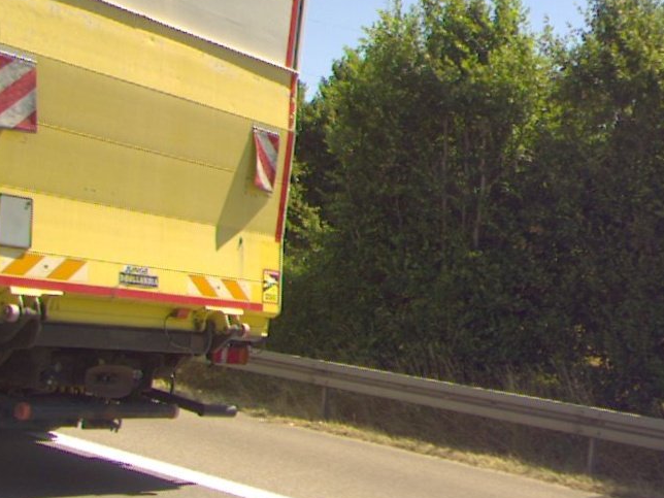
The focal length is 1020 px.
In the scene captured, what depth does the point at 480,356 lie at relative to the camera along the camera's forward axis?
47.3ft

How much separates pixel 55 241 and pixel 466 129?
10734 mm

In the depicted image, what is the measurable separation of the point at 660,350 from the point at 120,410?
9.46 m

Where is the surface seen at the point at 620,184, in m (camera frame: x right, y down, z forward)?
(3.88, -0.88, 13.46)

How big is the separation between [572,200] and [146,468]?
7168mm

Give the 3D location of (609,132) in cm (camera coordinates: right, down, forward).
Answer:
(399, -165, 1440)

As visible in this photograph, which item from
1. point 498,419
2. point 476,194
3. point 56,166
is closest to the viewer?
point 56,166

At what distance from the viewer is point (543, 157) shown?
14.6 m

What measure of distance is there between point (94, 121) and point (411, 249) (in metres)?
10.4

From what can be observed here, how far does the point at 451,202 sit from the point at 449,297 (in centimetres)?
186

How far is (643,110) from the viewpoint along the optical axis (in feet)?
42.4

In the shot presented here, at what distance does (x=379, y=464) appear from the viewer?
1024 cm

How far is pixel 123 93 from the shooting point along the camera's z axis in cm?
606

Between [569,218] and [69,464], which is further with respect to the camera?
[569,218]

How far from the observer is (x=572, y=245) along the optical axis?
557 inches

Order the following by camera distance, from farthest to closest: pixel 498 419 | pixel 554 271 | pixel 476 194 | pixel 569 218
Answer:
pixel 476 194
pixel 554 271
pixel 569 218
pixel 498 419

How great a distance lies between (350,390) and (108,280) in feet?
23.3

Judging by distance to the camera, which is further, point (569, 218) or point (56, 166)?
point (569, 218)

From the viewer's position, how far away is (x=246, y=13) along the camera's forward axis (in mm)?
6878

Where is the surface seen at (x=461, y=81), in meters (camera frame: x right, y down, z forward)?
(1.92, -2.36, 15.15)

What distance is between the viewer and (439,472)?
1003cm

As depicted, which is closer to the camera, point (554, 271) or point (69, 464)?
point (69, 464)

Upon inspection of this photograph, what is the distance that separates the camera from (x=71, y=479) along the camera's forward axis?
8056mm
